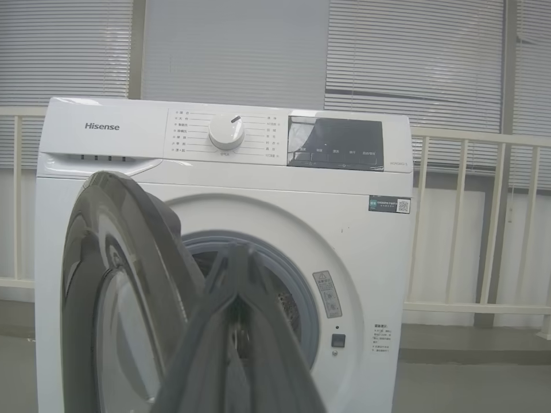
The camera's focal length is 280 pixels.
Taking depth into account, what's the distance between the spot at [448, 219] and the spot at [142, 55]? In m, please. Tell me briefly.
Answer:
Between the spot at [448, 219] and the spot at [142, 55], the distance is 1.54 m.
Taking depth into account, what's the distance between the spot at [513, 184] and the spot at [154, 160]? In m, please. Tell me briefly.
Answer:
Between the spot at [513, 184] and the spot at [154, 160], the distance is 1.45 m.
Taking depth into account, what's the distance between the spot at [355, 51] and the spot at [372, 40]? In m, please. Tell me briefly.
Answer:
Between the spot at [355, 51] and the spot at [372, 40], the distance is 0.09 m.
